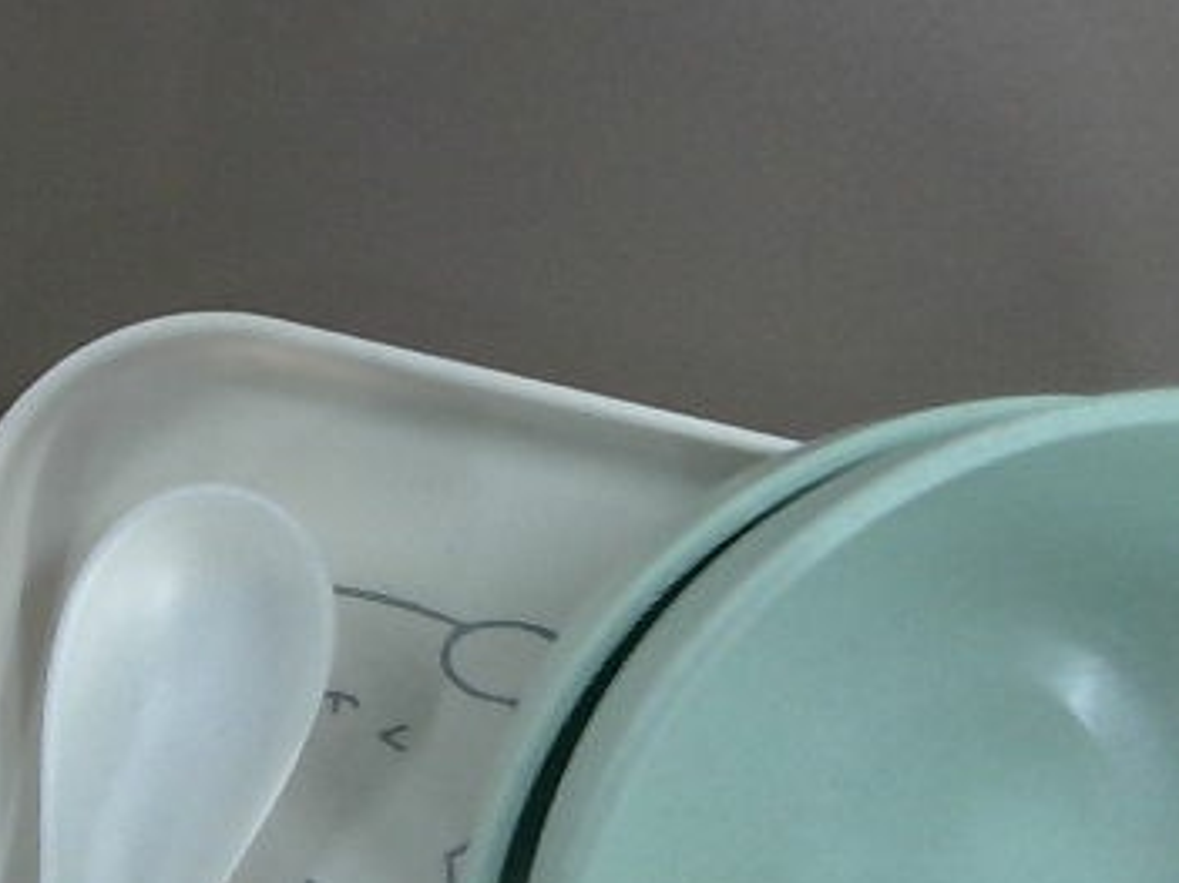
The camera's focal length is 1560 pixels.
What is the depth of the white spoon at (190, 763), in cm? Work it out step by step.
Physical span ≈ 3.2 cm
Edges: (45, 756), (290, 769)
Span in the image = √((290 - 45)² + (769 - 756)²) = 245 px
Distance = focal length × physical span / span in the image = 1560 × 3.2 / 245 = 20.4 cm
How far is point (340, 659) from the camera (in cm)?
22.3
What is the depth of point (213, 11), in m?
0.220
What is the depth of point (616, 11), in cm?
22.7
